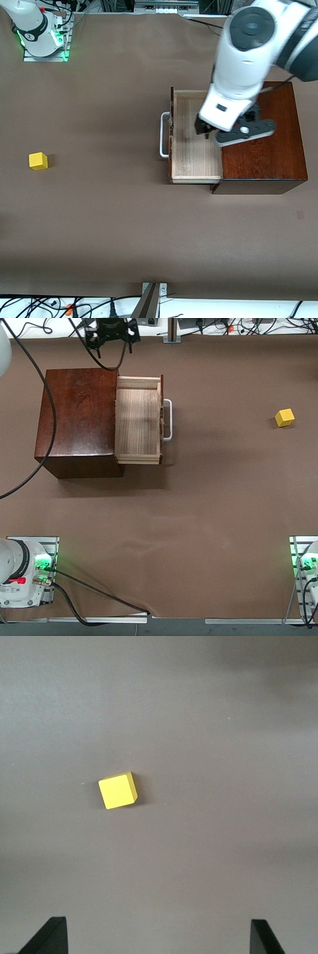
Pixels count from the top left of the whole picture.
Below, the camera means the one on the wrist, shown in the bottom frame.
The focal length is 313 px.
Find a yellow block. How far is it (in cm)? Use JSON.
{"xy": [118, 791], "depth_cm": 51.4}
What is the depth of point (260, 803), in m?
0.565
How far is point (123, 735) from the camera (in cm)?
54.1
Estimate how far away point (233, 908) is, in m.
0.617
